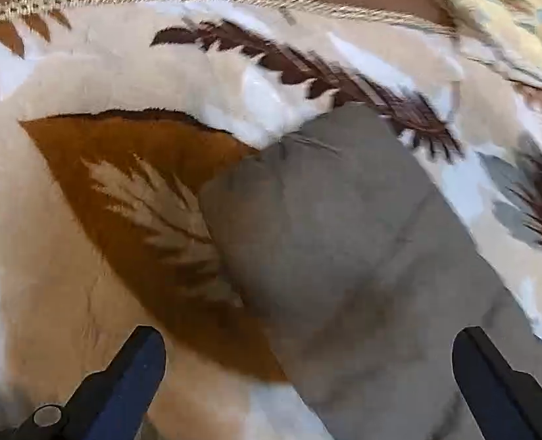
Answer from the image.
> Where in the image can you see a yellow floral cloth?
x=510, y=18
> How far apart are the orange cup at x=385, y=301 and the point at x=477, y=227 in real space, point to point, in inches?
I can't spot any orange cup.
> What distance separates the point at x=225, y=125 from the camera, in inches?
8 inches or so.
